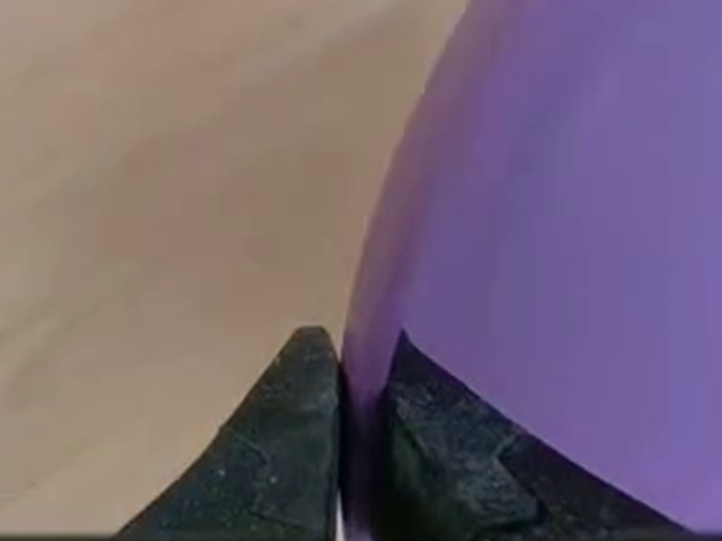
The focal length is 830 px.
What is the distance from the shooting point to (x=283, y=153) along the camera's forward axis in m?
0.23

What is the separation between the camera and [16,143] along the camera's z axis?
0.20 meters

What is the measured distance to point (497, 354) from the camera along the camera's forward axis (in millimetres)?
126

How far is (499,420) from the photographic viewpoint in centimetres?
8.0

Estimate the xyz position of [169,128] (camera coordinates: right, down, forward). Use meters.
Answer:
(-0.052, -0.038, 0.216)

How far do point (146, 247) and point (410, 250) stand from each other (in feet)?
0.48

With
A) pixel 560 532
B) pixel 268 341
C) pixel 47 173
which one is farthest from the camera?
pixel 268 341

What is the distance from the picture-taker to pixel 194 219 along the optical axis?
22.6cm

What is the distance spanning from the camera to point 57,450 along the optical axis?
224 mm

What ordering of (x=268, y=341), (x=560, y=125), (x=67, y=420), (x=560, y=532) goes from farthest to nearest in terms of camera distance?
(x=268, y=341) → (x=67, y=420) → (x=560, y=125) → (x=560, y=532)

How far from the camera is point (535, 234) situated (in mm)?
121

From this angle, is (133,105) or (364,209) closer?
(133,105)

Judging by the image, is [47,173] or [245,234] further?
[245,234]

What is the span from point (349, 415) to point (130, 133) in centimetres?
14.3

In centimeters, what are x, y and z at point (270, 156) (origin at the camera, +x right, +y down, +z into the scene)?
(-2.6, -3.3, 23.2)

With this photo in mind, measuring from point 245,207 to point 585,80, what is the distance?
0.444 ft

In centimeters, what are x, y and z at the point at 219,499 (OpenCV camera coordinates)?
(-1.1, 1.8, 6.4)

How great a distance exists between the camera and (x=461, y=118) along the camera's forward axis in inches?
3.52

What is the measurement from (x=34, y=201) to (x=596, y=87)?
146mm

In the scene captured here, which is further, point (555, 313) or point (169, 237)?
point (169, 237)

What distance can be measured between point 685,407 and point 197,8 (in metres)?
0.15

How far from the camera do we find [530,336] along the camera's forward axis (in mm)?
129
